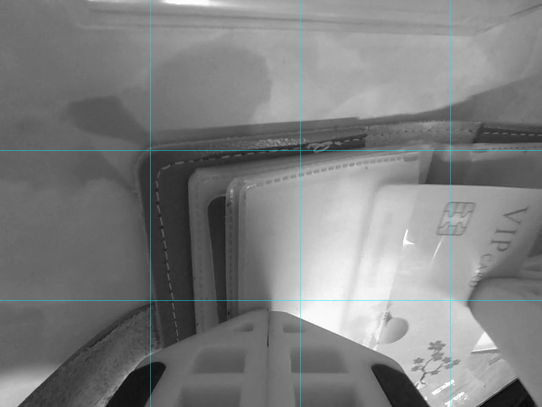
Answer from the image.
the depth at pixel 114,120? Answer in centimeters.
6.2

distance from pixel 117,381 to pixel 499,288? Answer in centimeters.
11.4

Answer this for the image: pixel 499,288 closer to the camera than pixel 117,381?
No

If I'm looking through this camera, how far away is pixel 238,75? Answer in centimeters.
6.9

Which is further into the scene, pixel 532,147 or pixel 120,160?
pixel 532,147

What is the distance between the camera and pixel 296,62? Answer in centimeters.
7.3

